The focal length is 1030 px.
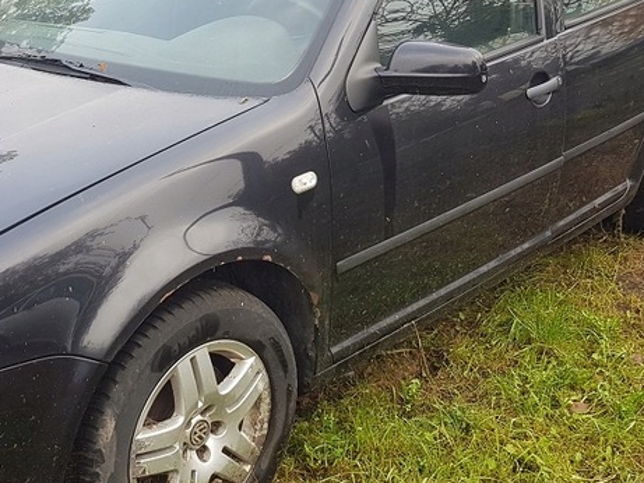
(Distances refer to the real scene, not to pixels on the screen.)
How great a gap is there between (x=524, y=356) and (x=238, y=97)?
153 centimetres

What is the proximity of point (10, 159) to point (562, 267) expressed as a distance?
266 cm

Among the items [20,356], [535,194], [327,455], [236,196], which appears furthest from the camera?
[535,194]

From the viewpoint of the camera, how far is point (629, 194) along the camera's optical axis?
14.1ft

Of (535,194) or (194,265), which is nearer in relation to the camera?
(194,265)

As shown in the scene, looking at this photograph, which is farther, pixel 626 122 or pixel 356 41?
pixel 626 122

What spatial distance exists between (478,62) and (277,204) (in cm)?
68

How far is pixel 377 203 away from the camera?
292 centimetres

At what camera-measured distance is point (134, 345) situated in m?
2.32

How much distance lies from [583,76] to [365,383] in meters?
1.31

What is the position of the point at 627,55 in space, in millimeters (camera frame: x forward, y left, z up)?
(3945, -1120, 691)

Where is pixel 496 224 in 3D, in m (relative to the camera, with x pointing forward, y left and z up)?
(3.46, -0.56, 0.06)

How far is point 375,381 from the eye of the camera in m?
3.49

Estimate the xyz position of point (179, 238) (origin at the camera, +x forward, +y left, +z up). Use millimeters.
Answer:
(2372, 330, 8)

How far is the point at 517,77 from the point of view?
3.37 meters

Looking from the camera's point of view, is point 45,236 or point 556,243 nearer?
point 45,236

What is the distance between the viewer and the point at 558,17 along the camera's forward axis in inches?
141

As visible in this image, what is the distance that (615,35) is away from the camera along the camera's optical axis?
386 centimetres

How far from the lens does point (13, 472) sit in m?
2.15

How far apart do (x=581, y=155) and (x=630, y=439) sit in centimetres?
107

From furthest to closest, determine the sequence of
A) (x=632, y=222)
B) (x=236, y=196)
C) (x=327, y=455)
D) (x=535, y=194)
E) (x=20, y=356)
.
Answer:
(x=632, y=222) → (x=535, y=194) → (x=327, y=455) → (x=236, y=196) → (x=20, y=356)

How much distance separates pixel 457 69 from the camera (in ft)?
9.06

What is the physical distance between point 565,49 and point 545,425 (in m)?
1.26
